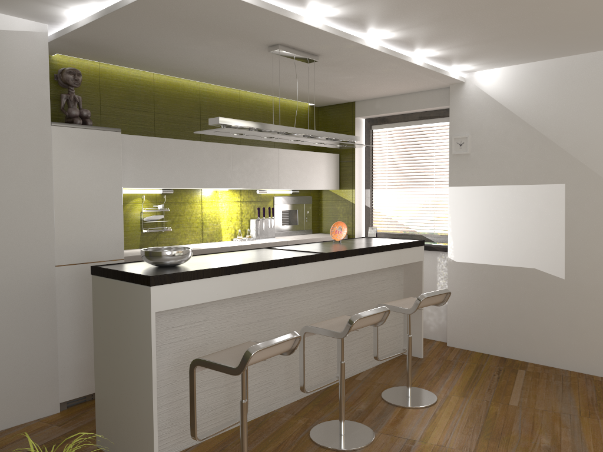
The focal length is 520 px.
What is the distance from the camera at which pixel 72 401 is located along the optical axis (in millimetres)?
3914

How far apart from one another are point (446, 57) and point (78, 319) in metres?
3.69

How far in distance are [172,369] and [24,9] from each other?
2.46 m

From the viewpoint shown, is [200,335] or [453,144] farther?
[453,144]

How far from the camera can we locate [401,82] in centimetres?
514

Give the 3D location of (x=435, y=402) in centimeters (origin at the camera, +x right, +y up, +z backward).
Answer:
(100, -132, -391)

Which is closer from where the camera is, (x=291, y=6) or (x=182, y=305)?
(x=182, y=305)

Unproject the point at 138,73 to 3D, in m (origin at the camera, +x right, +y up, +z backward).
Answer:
(-1.46, 1.36, -4.66)

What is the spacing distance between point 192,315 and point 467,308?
310 centimetres

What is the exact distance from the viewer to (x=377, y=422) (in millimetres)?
3577

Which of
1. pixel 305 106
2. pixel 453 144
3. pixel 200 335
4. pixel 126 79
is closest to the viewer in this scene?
pixel 200 335

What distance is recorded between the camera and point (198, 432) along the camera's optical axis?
3.29 metres

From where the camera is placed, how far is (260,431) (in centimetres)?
346

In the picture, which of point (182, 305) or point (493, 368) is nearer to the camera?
point (182, 305)

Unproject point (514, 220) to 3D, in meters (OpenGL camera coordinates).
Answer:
(1.99, 0.05, -4.89)

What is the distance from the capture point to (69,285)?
3799 millimetres

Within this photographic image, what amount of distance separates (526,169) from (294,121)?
268 centimetres

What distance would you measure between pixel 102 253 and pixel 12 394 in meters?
1.12

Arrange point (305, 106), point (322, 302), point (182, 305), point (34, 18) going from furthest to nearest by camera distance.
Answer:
point (305, 106), point (322, 302), point (34, 18), point (182, 305)

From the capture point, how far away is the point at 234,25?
3.40 m

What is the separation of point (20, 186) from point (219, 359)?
198 centimetres

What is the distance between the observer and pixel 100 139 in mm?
3938

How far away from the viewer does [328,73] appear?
475 centimetres
